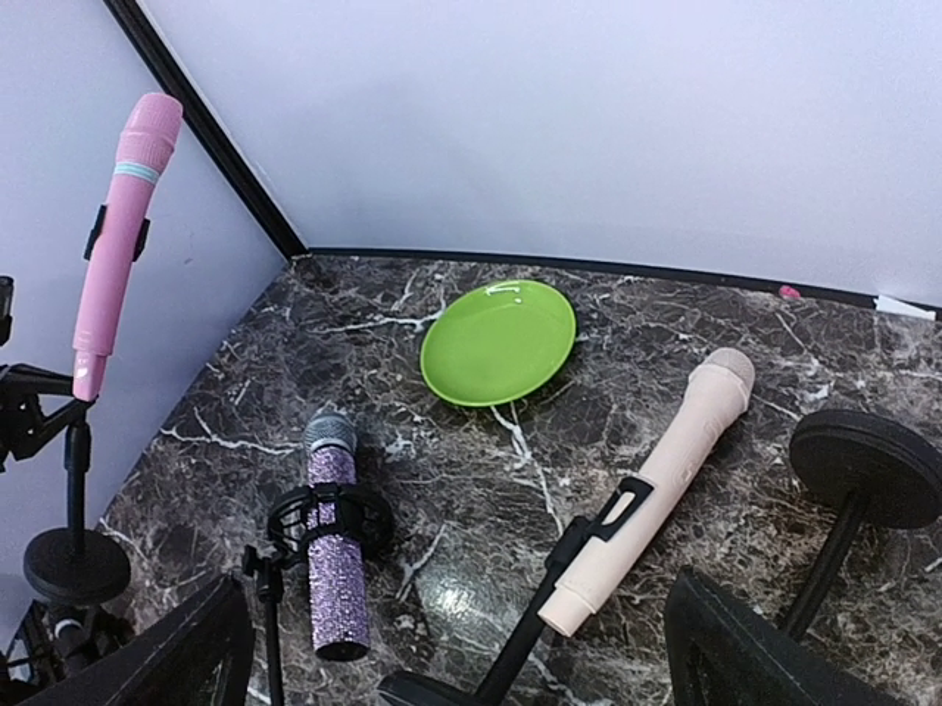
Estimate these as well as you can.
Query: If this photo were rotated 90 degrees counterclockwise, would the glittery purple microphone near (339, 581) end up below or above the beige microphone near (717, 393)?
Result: below
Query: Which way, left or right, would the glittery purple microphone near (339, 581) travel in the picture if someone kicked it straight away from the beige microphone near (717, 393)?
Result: left
